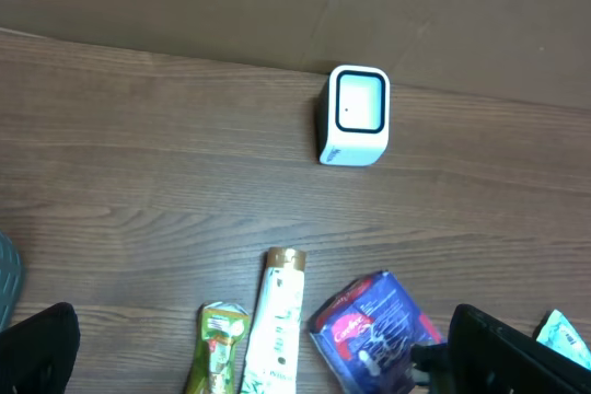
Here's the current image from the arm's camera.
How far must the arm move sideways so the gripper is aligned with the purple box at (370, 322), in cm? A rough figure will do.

right: 13

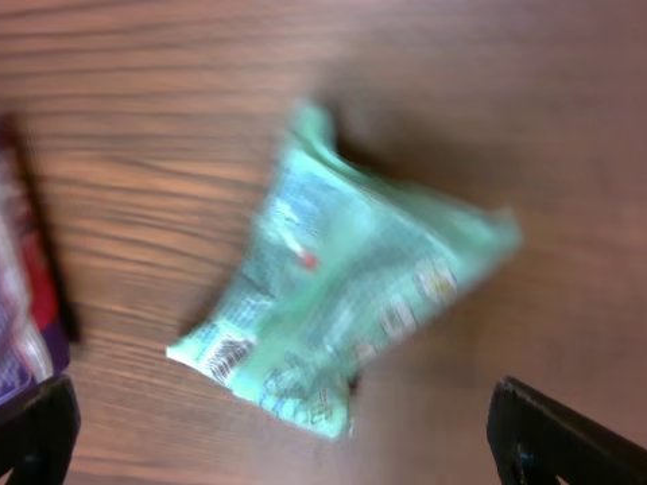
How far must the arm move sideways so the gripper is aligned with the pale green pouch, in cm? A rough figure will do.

right: 3

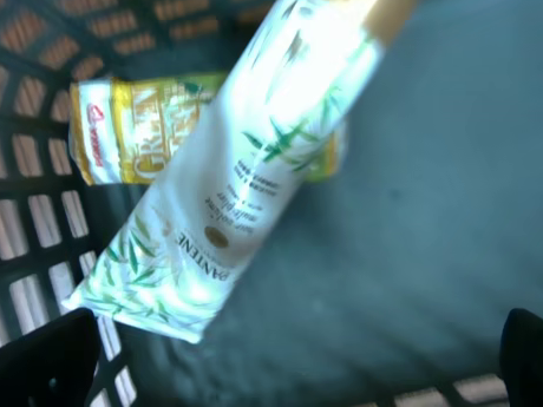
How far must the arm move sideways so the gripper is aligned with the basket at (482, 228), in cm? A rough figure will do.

right: 11

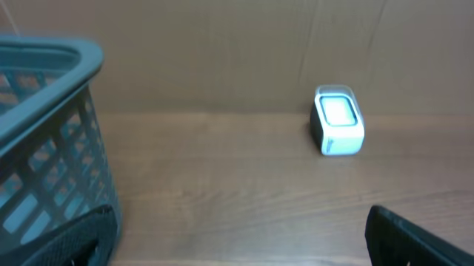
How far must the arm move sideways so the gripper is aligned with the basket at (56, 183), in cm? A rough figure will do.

left: 15

